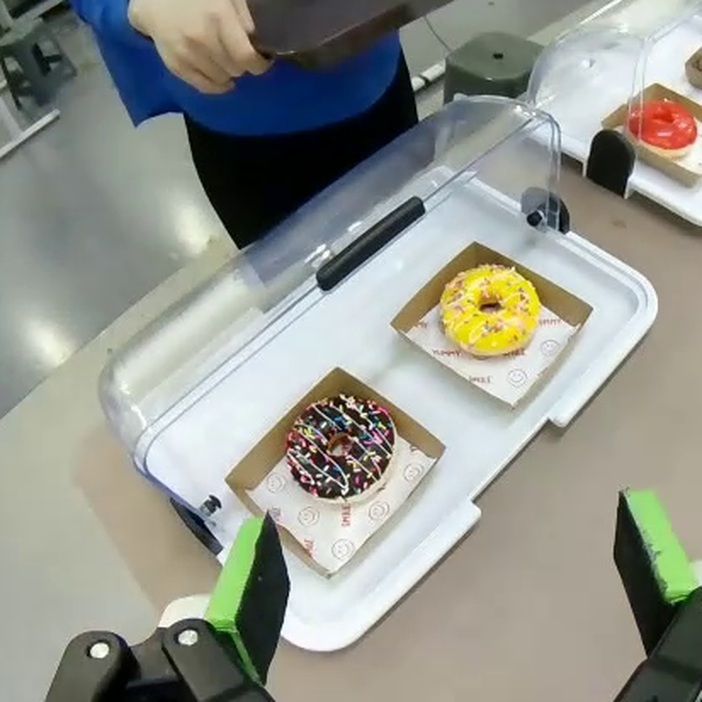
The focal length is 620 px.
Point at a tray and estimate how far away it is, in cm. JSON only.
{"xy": [327, 330], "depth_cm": 60.1}
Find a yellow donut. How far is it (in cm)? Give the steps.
Pixel: (488, 305)
Endpoints: (441, 311), (539, 311)
Size in pixels = 539 - 441 = 98 px
True size ≈ 9.1 cm
Depth = focal length × true size / size in pixels = 620 × 9.1 / 98 = 57.6 cm
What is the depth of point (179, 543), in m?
0.499
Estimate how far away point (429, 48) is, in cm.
249.2
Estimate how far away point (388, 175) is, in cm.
45.3
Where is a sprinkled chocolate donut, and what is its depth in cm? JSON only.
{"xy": [342, 441], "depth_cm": 49.7}
